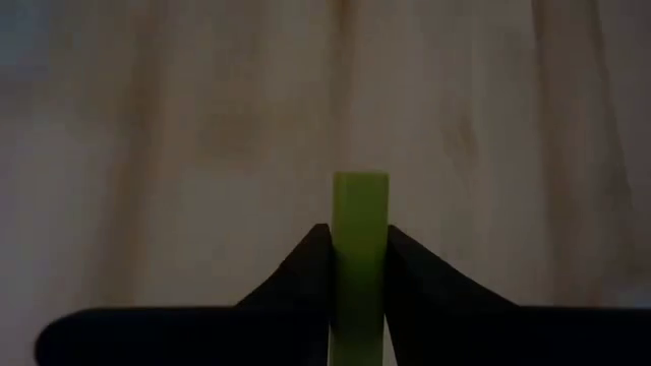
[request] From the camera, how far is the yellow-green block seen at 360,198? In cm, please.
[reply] 9
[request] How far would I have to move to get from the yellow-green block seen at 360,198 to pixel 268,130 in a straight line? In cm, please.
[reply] 14
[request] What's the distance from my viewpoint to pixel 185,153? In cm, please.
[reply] 21
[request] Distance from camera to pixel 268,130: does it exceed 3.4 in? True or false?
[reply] True
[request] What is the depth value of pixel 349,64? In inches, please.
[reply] 9
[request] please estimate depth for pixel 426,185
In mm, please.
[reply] 198
